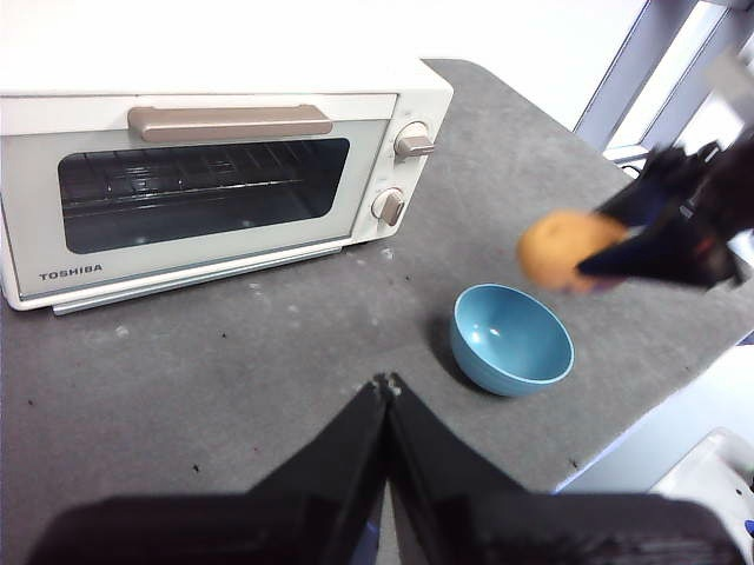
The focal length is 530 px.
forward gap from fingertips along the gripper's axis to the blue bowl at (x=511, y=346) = 38.3 cm.
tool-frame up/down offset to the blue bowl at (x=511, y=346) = Down 18.1 cm.
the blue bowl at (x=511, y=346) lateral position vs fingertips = Right 12.7 cm.
